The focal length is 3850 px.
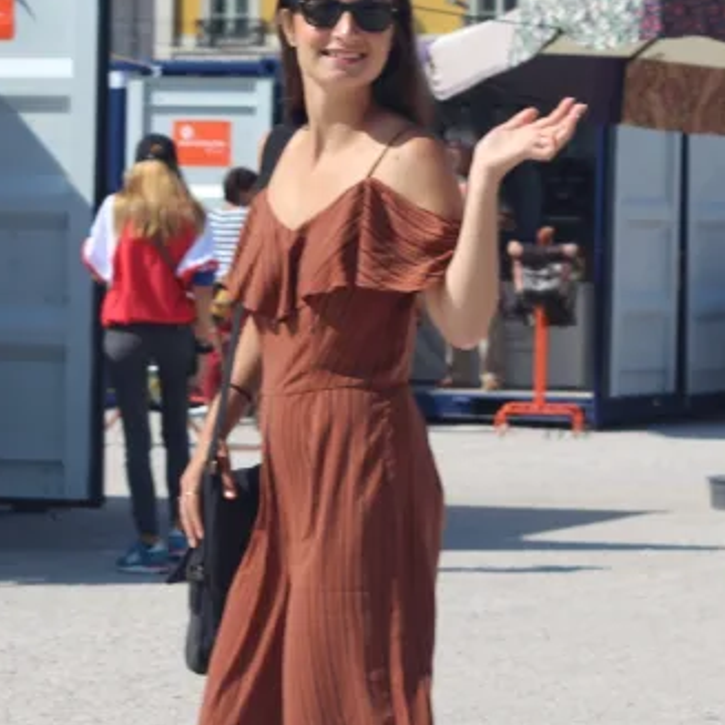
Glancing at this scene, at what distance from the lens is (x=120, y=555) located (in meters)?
14.3

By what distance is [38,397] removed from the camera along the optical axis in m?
14.6

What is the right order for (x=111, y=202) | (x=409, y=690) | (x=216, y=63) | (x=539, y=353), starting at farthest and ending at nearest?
(x=216, y=63) > (x=539, y=353) > (x=111, y=202) > (x=409, y=690)

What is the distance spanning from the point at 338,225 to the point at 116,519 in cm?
1056

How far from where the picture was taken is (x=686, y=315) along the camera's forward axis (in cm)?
2351

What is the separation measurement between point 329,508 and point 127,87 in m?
24.1

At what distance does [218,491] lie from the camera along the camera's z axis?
236 inches

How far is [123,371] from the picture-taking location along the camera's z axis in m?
13.9

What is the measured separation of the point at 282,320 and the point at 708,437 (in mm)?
16649

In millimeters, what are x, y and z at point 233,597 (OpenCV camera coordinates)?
(-199, 363, 5965)

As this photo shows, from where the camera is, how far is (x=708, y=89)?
1952cm

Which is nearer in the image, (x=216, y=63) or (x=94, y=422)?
(x=94, y=422)

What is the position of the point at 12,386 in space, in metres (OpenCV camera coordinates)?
(-1.33, 0.09, 14.63)

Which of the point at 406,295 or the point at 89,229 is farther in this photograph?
the point at 89,229

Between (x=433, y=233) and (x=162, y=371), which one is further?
(x=162, y=371)

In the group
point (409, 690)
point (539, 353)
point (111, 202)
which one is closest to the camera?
point (409, 690)

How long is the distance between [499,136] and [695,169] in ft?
58.6

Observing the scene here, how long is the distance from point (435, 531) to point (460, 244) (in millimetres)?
473

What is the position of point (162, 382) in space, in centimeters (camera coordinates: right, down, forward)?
(-72, 7, 1398)

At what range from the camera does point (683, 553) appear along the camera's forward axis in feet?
48.1

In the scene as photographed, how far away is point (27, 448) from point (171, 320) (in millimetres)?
1065

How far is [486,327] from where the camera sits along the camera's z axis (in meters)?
5.84

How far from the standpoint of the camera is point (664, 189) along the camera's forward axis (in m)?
23.0
